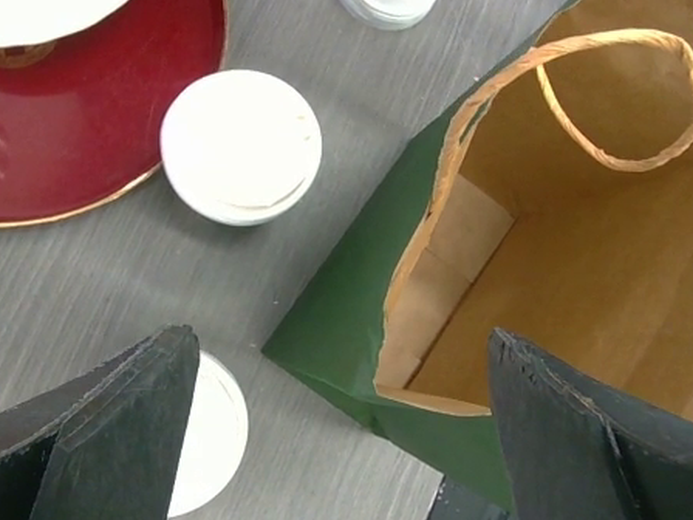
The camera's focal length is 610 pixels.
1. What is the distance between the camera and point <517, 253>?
About 45.1 cm.
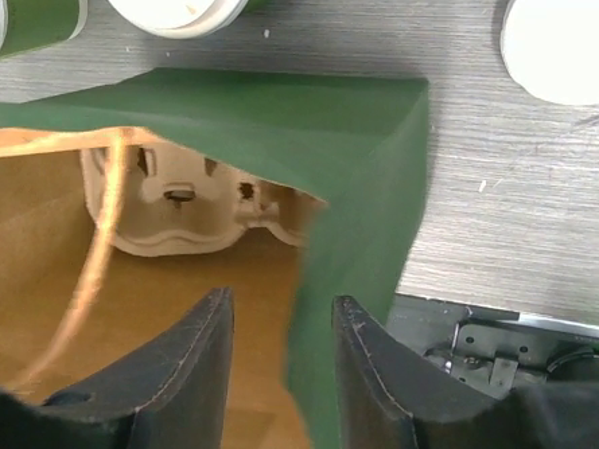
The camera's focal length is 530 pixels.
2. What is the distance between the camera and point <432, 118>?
About 36.7 cm.
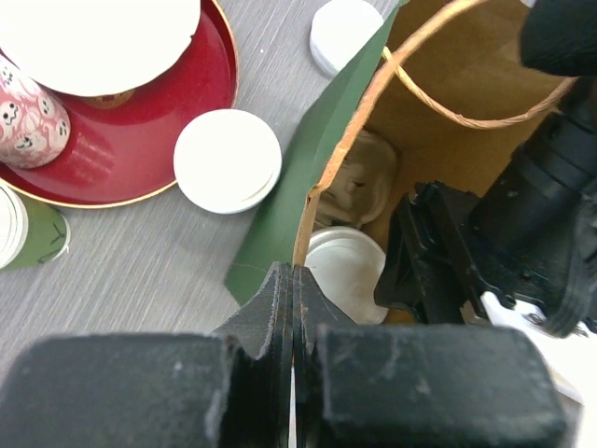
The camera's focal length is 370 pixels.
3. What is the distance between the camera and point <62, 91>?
About 36.2 cm.
